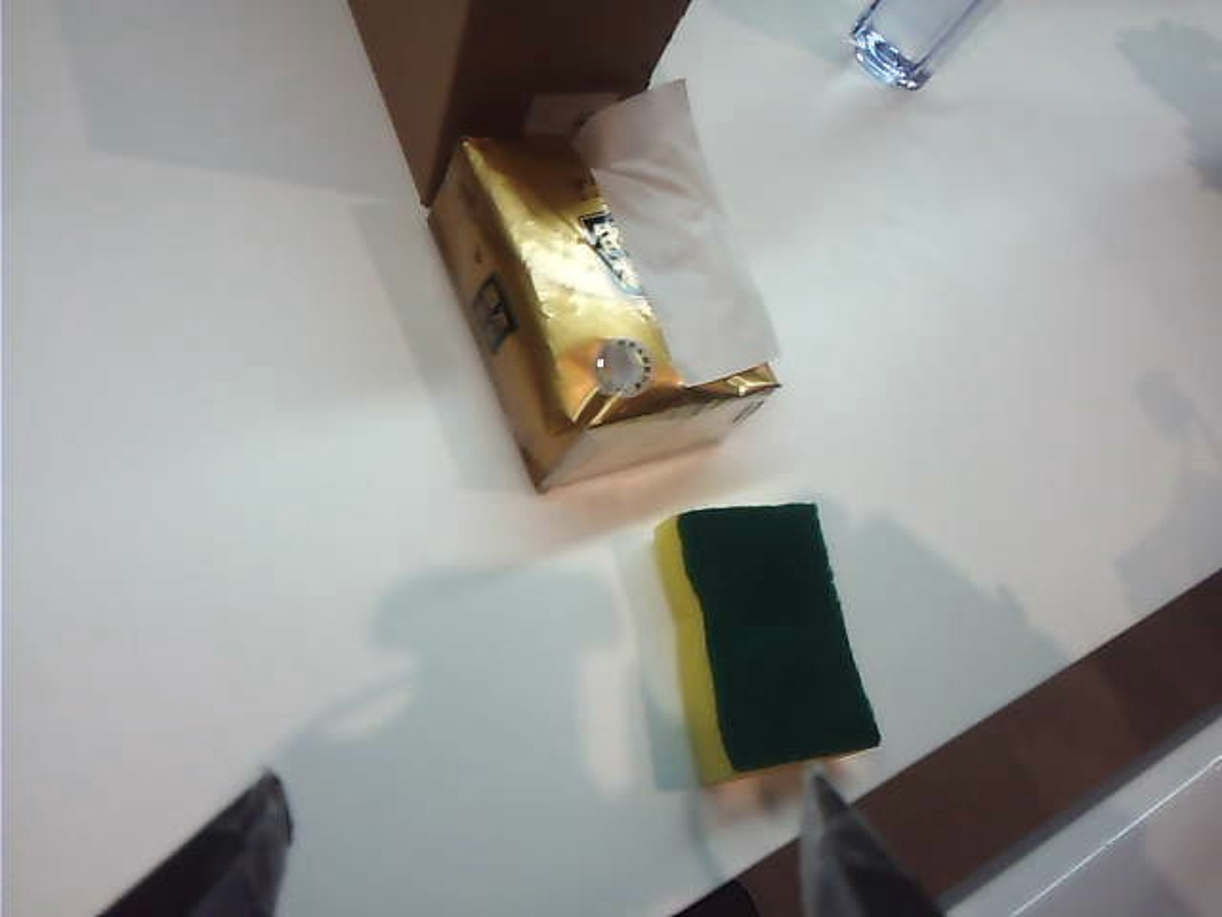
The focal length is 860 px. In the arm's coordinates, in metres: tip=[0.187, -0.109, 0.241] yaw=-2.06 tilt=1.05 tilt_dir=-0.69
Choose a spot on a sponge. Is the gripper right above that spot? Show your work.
Sponge: at (774, 696)
Going straight down, the gripper lands at: (363, 896)
Offset right in the image ≈ 0.140 m
Offset up in the image ≈ 0.072 m
Image right, in the arm's axes = (cos(yaw), sin(yaw)) = (cos(-2.06), sin(-2.06)) = (-0.470, -0.883)
Image up, in the arm's axes = (-sin(yaw), cos(yaw)) = (0.883, -0.470)
Move = offset right * image right + offset up * image up = 0.140 * (-0.470, -0.883) + 0.072 * (0.883, -0.470) = (-0.002, -0.157) m
Target = tip + move = (0.187, -0.109) + (-0.002, -0.157) = (0.185, -0.266) m
Distance to move = sqrt((-0.002)^2 + (-0.157)^2) = 0.157 m
Lined up (within 0.02 m)? 0.157 >= 0.02, so no
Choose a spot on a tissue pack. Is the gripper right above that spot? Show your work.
Tissue pack: at (596, 400)
Going straight down, the gripper lands at: (363, 896)
Offset right in the image ≈ 0.051 m
Offset up in the image ≈ 0.163 m
Image right, in the arm's axes = (cos(yaw), sin(yaw)) = (cos(-2.06), sin(-2.06)) = (-0.470, -0.883)
Image up, in the arm's axes = (-sin(yaw), cos(yaw)) = (0.883, -0.470)
Move = offset right * image right + offset up * image up = 0.051 * (-0.470, -0.883) + 0.163 * (0.883, -0.470) = (0.120, -0.122) m
Target = tip + move = (0.187, -0.109) + (0.120, -0.122) = (0.307, -0.231) m
Distance to move = sqrt(0.120^2 + (-0.122)^2) = 0.171 m
Lined up (within 0.02 m)? 0.171 >= 0.02, so no
